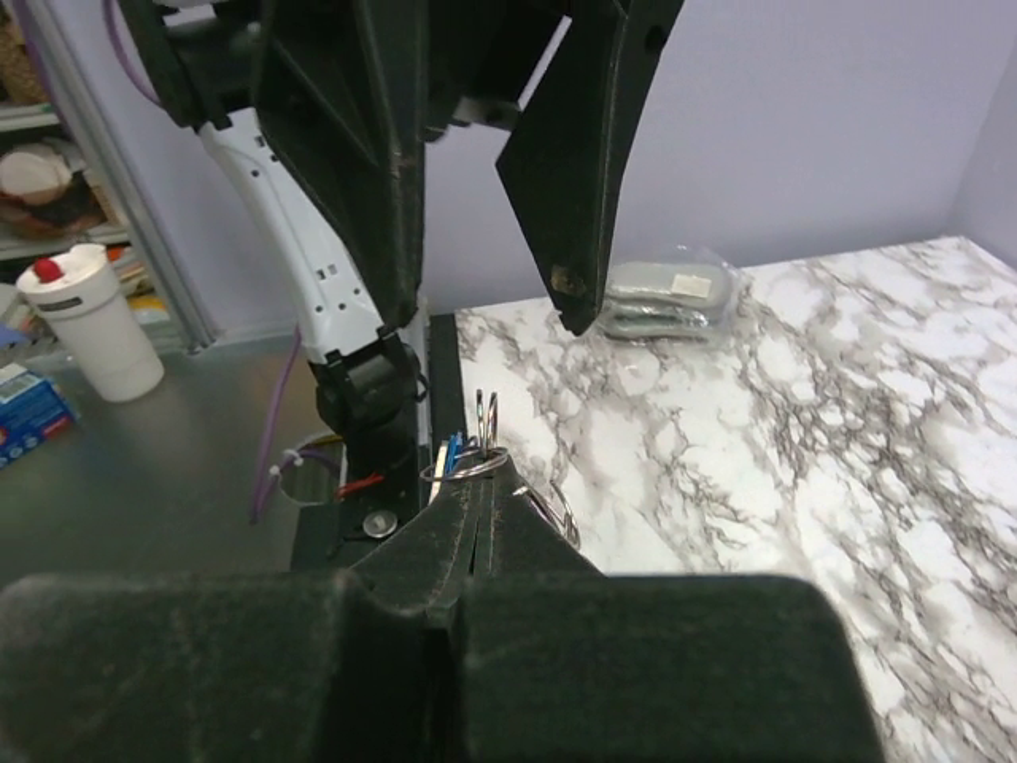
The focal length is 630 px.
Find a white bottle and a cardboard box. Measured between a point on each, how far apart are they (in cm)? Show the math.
White bottle: at (72, 290), depth ≈ 63.7 cm
Cardboard box: at (37, 412), depth ≈ 67.5 cm
Gap across the image ≈ 14.4 cm
Depth gap = 67.5 - 63.7 = 3.8 cm
Total distance = √(gap across the image² + depth gap²) = √(14.4² + 3.8²) = 14.9 cm
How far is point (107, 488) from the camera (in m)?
0.629
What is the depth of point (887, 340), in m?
0.695
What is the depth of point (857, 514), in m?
0.526
